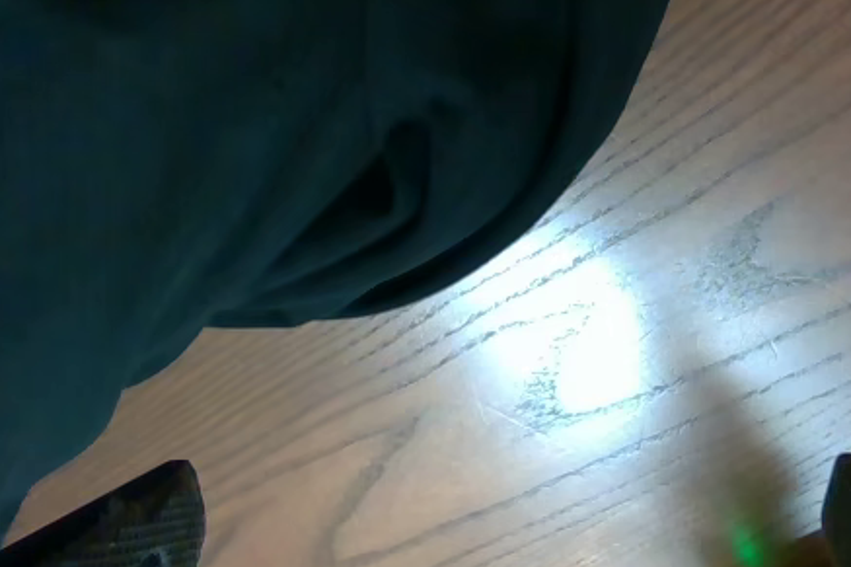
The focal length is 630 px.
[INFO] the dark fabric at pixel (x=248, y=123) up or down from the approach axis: up
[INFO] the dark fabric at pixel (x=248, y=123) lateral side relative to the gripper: left
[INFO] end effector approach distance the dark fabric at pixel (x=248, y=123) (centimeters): 12.4
